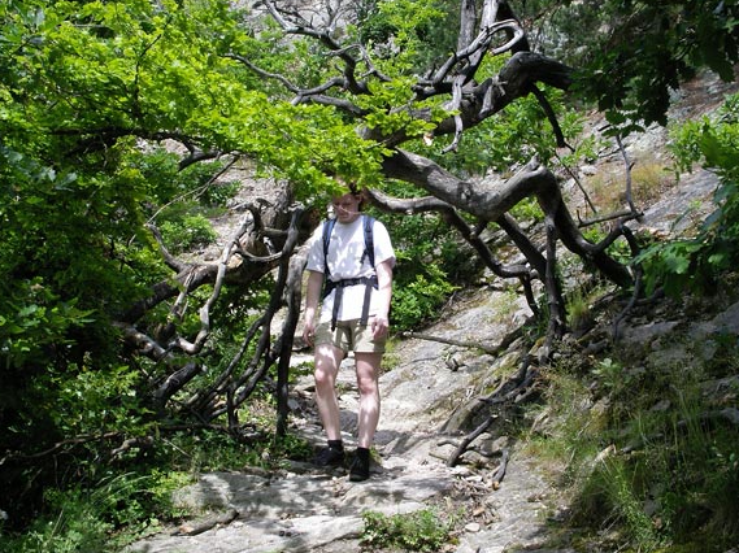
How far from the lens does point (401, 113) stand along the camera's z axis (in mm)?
6185

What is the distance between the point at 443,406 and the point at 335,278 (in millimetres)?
2667

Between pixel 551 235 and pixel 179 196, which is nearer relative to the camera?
pixel 179 196

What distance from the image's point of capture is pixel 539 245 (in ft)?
34.5

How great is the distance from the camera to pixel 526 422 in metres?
5.73

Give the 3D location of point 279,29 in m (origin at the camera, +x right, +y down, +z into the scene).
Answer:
(-1.06, -2.93, 8.72)

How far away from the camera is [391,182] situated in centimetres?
1187

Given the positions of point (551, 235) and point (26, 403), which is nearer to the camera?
point (26, 403)

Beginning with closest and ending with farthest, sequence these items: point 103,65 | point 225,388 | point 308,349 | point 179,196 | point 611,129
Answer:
point 611,129
point 103,65
point 179,196
point 225,388
point 308,349

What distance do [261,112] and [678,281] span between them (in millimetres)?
2714

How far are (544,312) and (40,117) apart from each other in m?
4.99

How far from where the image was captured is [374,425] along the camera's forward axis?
5.13 m

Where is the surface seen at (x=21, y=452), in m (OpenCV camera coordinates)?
(-2.02, 1.02, 4.27)

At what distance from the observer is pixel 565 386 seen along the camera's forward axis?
5514 mm

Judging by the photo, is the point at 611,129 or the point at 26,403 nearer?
the point at 611,129

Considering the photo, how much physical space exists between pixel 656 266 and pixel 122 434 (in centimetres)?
357

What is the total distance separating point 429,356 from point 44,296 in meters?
5.97

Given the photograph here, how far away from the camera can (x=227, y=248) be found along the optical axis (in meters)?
6.17

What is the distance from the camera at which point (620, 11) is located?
4199 mm

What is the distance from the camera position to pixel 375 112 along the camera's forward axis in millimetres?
5940

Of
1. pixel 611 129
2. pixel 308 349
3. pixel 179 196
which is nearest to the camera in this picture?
pixel 611 129

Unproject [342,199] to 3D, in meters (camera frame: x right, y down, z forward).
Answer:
(-0.20, -0.56, 5.30)

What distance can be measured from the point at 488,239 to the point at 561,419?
23.4 feet
